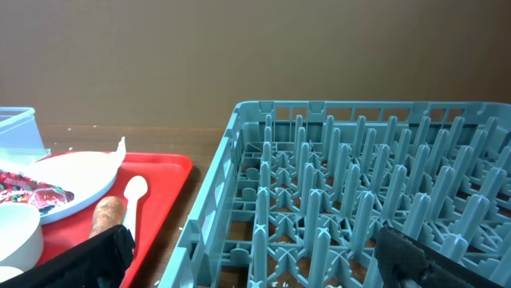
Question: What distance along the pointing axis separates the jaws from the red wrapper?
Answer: Approx. 23.3 cm.

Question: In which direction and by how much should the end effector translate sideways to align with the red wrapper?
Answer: It's 33.4 cm to the left.

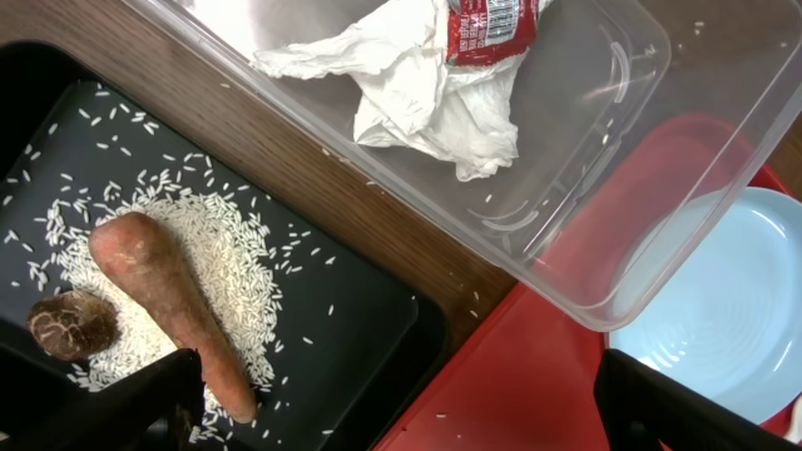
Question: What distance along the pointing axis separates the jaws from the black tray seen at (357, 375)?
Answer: Approx. 13.4 cm.

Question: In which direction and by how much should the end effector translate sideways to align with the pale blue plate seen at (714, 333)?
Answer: It's 24.2 cm to the right.

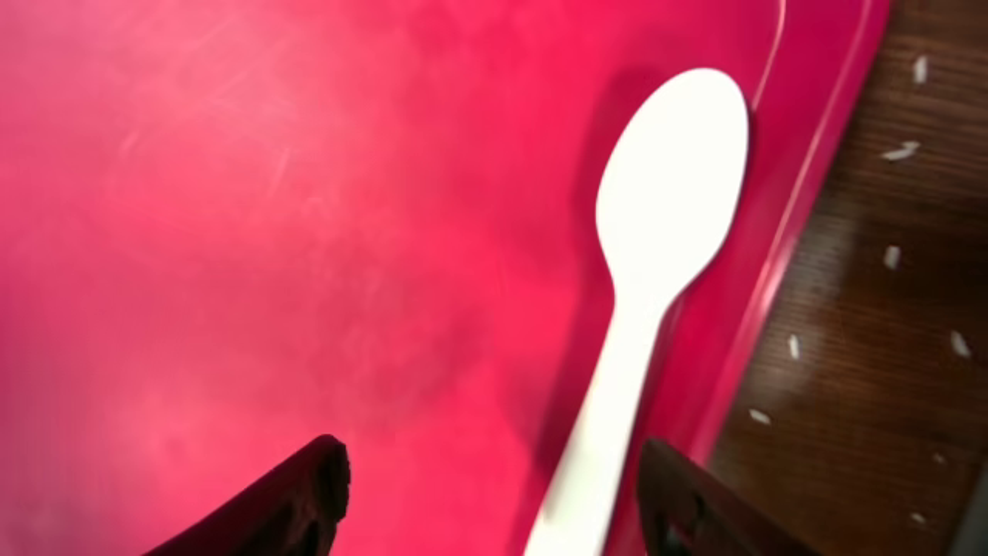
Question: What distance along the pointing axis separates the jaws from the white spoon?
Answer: Approx. 5.2 cm.

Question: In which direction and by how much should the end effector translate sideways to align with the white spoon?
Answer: It's 4.6 cm to the right.

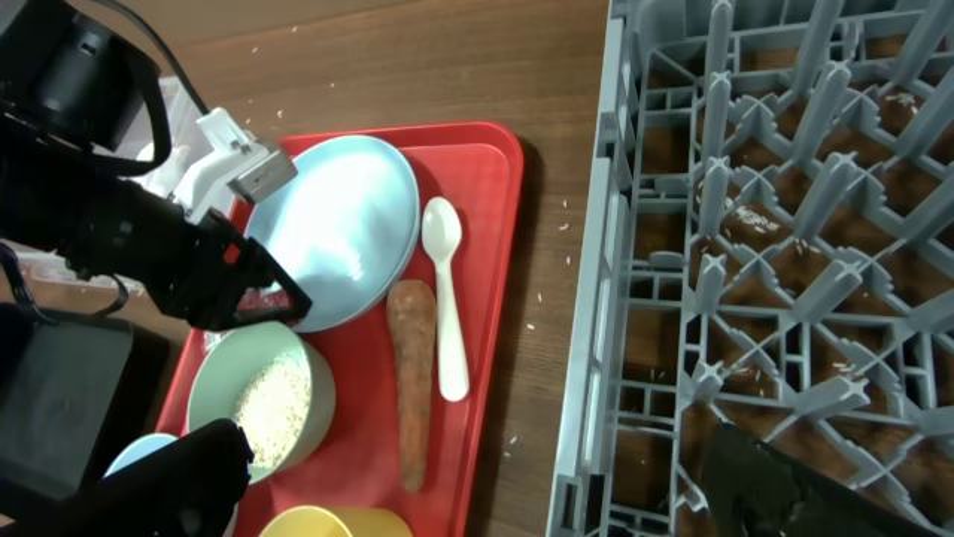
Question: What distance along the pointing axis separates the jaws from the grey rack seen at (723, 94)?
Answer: Approx. 20.5 cm.

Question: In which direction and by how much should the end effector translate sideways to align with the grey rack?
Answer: It's 13.5 cm to the right.

